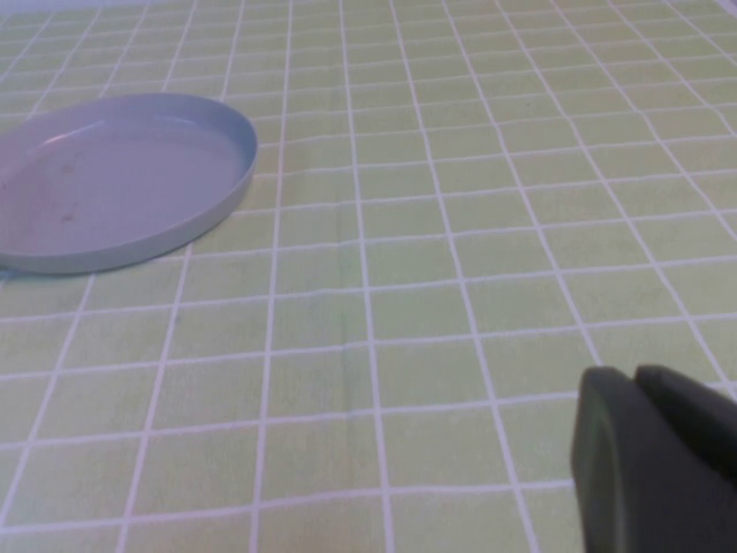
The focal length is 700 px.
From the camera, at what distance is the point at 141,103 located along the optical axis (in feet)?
1.72

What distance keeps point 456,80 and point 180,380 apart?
13.59 inches

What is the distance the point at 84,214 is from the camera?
1.425 ft

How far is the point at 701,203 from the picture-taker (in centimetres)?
40.4

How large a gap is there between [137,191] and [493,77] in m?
0.28

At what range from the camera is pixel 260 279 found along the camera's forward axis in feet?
1.24

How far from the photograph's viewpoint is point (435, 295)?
358mm

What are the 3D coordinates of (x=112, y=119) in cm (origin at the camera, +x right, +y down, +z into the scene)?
(-18.8, -12.8, 52.1)

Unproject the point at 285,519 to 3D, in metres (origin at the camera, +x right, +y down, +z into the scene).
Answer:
(-0.031, 0.086, 0.266)

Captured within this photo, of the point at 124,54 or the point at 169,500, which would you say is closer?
the point at 169,500

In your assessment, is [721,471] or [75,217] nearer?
[721,471]

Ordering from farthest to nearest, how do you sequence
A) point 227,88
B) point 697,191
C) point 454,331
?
point 227,88 > point 697,191 > point 454,331

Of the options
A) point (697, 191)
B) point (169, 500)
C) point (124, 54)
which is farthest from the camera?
point (124, 54)

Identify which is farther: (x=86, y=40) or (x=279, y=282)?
(x=86, y=40)

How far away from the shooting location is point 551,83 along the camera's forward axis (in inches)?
21.06

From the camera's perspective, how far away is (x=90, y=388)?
324mm

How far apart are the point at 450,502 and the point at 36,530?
15.9cm

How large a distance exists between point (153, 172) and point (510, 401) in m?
0.29

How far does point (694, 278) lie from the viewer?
1.167ft

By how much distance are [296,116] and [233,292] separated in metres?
0.20

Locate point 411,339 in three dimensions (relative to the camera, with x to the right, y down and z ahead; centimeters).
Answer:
(2.2, 2.3, 33.5)

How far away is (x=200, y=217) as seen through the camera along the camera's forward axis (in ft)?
1.32
